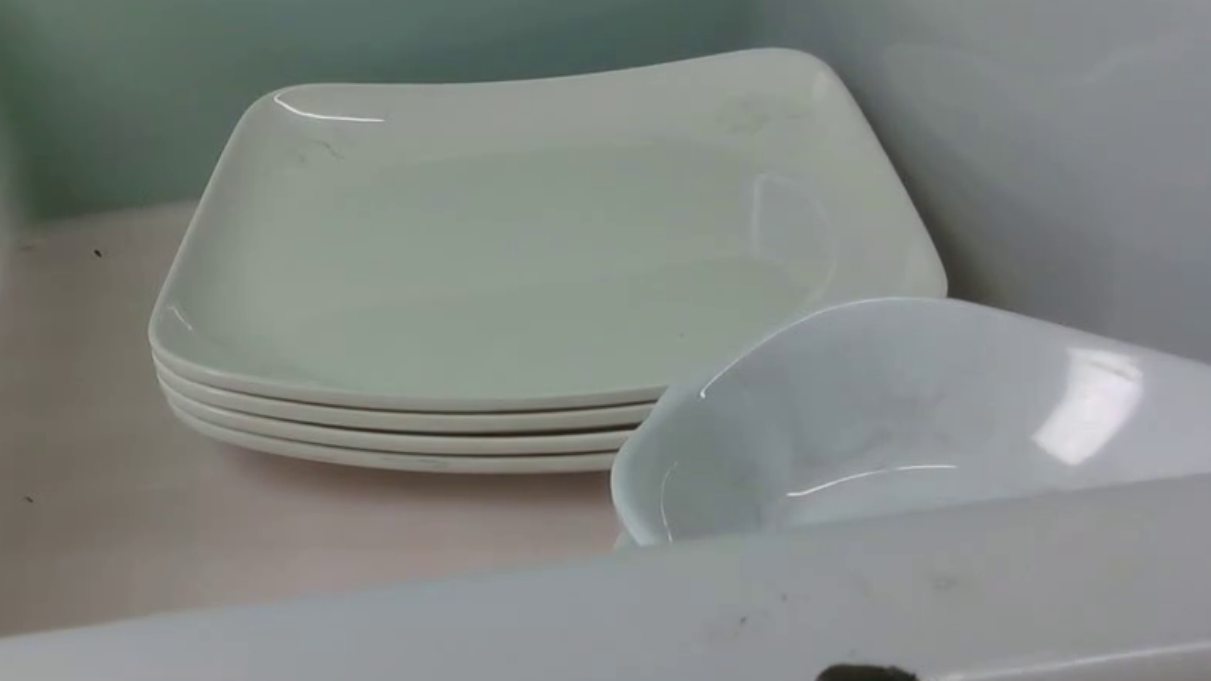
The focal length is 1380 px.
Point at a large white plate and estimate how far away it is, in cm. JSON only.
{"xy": [480, 246], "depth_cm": 49.3}
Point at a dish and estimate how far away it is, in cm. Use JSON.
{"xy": [910, 405], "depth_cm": 32.1}
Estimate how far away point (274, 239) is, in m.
0.51
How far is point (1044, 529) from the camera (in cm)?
15.9
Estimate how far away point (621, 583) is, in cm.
15.7
